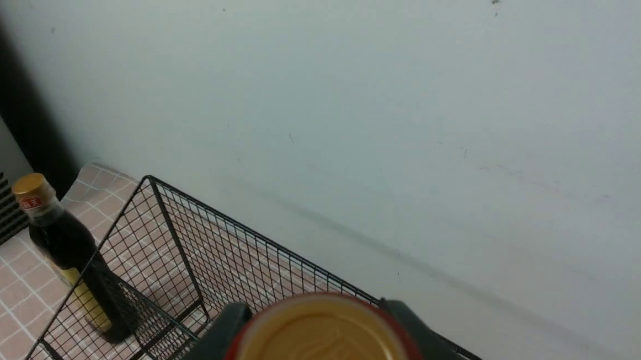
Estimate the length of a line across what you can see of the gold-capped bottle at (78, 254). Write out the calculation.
Physical size ≈ 5.3 cm
Edge pixels: (55, 270), (94, 243)
Size in the image = √((94 - 55)² + (270 - 243)²) = 47 px
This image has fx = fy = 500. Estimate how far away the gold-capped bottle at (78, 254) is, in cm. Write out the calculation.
Depth = focal length · physical size / size in the image = 500 · 5.3 / 47 = 56.4 cm
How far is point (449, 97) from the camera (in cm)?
38.3
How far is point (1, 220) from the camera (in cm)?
97.5
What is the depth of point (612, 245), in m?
0.367
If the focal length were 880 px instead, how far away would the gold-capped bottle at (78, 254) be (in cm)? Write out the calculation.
Depth = focal length · physical size / size in the image = 880 · 5.3 / 47 = 99.2 cm
